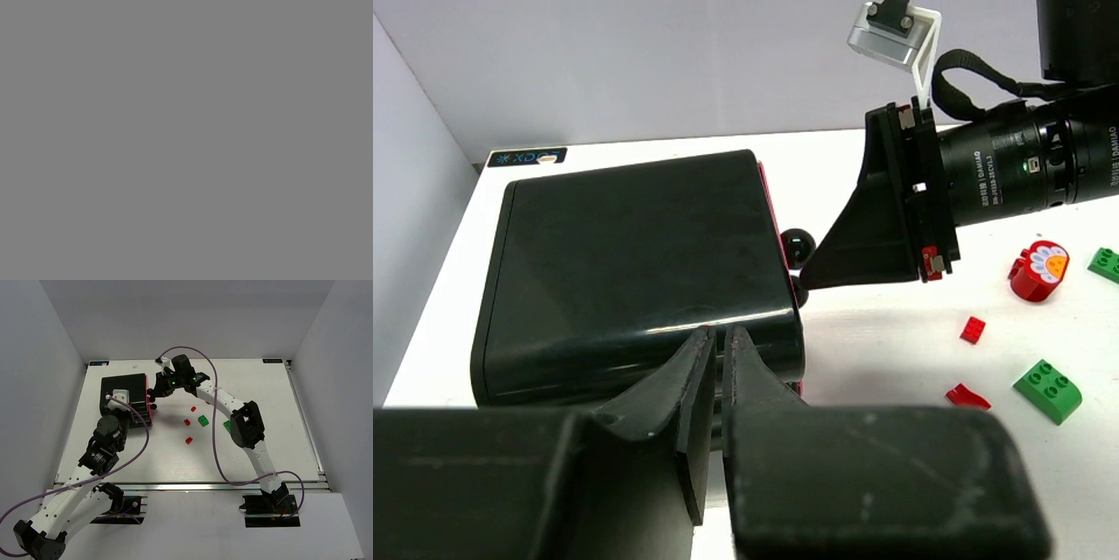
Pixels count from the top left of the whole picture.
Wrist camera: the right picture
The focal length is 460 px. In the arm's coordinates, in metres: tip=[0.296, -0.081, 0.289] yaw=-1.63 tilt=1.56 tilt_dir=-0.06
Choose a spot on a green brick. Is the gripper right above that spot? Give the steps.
Green brick: at (1048, 391)
Spot straight below the gripper: (733, 520)
Error right in the image: about 0.276 m
Error up in the image: about 0.096 m
Image right, in the arm's axes = (cos(yaw), sin(yaw)) = (cos(-1.63), sin(-1.63)) = (-0.059, -0.998)
Image up, in the arm's axes = (-sin(yaw), cos(yaw)) = (0.998, -0.059)
Move = error right * image right + error up * image up = 0.276 * (-0.059, -0.998) + 0.096 * (0.998, -0.059) = (0.080, -0.281) m
New position = tip + move = (0.296, -0.081) + (0.080, -0.281) = (0.376, -0.362) m
Length of the move = sqrt(0.080^2 + (-0.281)^2) = 0.292 m
Lined up (within 0.02 m)? 0.292 >= 0.02, so no
